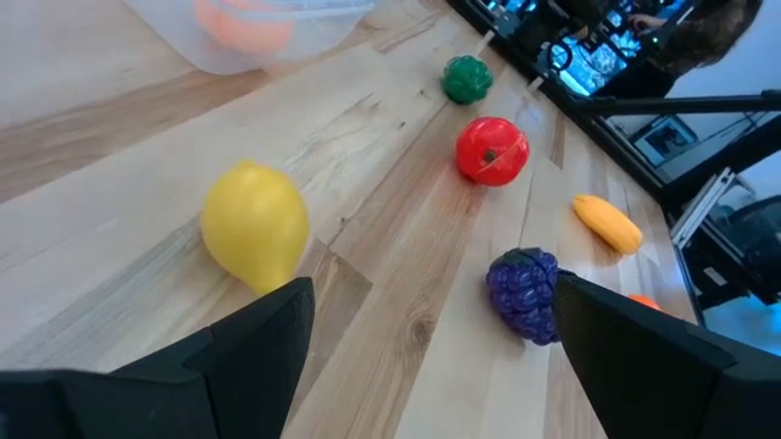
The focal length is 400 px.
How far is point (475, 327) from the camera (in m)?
0.24
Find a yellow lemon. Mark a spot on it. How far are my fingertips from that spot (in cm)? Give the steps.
Where the fingertips would meet: pixel (430, 292), depth ≈ 11.0 cm
Yellow lemon: pixel (253, 217), depth ≈ 15.1 cm
Forward = object depth − fingertip depth = 15.1 − 11.0 = 4.1 cm
Right of the fingertips ≈ -6.4 cm
Down from the fingertips ≈ -2.1 cm
Total distance = √(forward² + right² + down²) = √(4.1² + (-6.4)² + (-2.1)²) = 7.9 cm
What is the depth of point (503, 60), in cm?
62.7
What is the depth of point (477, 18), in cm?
63.6
